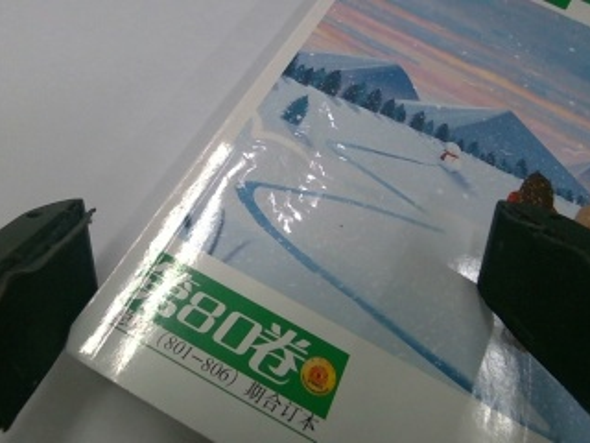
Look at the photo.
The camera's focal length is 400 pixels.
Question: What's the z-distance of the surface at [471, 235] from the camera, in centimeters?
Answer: 10.3 cm

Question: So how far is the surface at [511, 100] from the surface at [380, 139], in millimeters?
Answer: 59 mm

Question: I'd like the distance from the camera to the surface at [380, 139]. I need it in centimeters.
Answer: 11.5 cm

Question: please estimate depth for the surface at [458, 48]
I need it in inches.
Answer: 5.8 in

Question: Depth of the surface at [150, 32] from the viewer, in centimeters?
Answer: 13.6 cm

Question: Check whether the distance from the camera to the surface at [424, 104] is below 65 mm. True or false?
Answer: false

